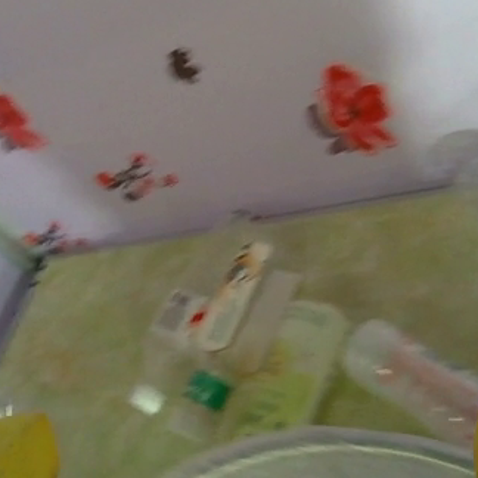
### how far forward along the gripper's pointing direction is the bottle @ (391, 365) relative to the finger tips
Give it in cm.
about 28.4 centimeters

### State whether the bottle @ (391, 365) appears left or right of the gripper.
right

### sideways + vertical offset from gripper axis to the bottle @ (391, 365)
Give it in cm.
10.5 centimeters to the right and 22.2 centimeters down

